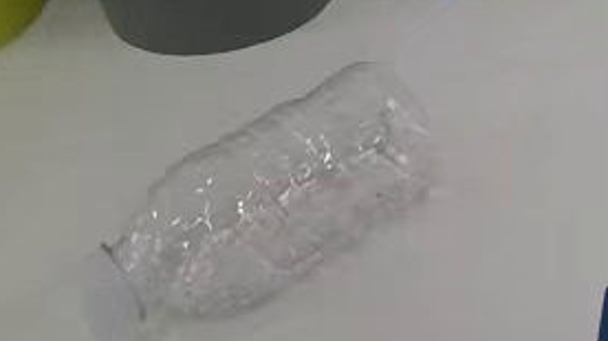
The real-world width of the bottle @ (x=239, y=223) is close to 67 mm.
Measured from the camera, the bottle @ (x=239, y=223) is 347 mm away.
